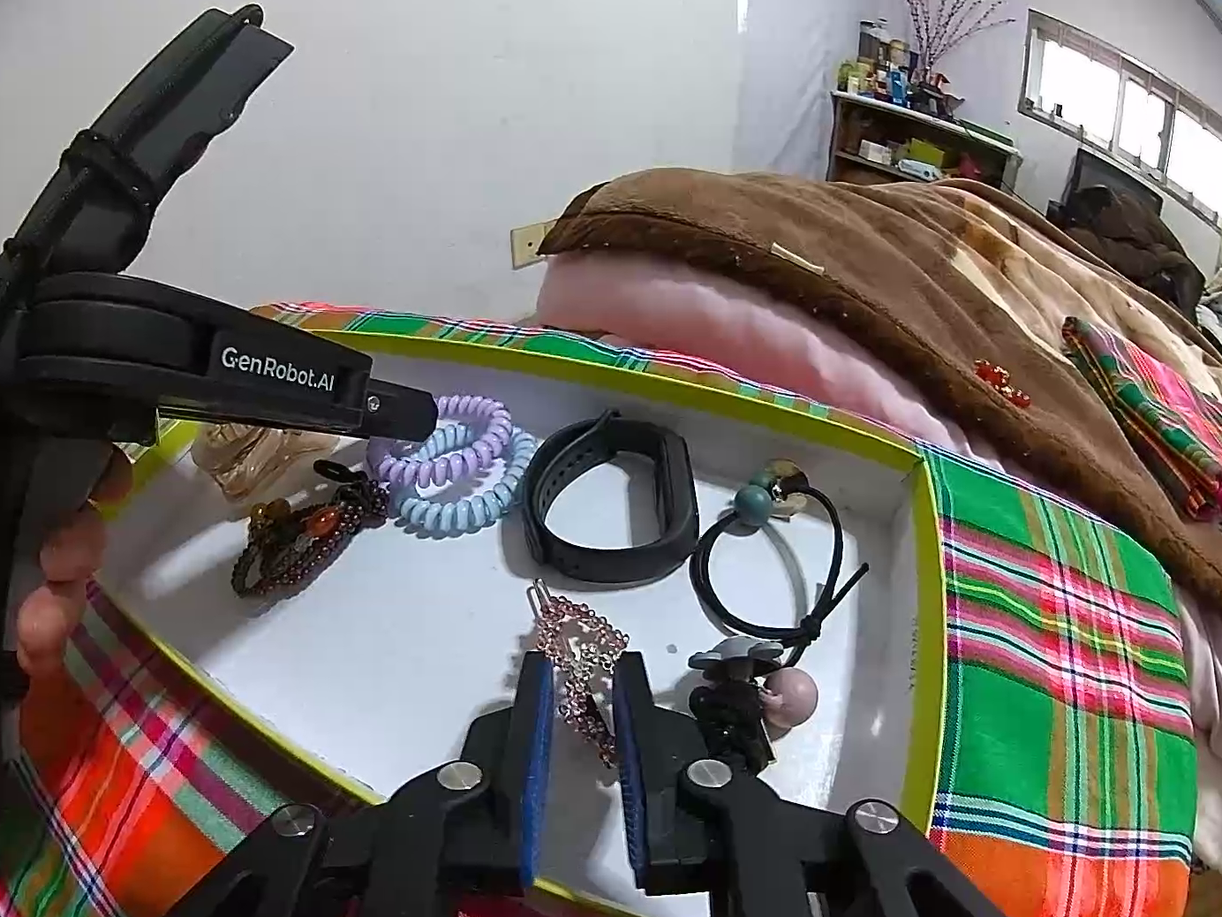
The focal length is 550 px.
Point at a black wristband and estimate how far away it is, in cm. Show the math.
Position in the image: (569, 453)
Edge pixels: (521, 513), (693, 485)
Apparent span = √((693 - 521)² + (513 - 485)²) = 174 px
Physical span ≈ 5.3 cm
Distance from the camera = focal length × physical span / apparent span = 550 × 5.3 / 174 = 16.8 cm
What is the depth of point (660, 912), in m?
0.100
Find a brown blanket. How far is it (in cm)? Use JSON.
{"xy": [942, 277], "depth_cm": 36.5}
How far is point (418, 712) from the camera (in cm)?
13.6
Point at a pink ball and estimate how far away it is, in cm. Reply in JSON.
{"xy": [790, 700], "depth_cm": 12.0}
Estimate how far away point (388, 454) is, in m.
0.181
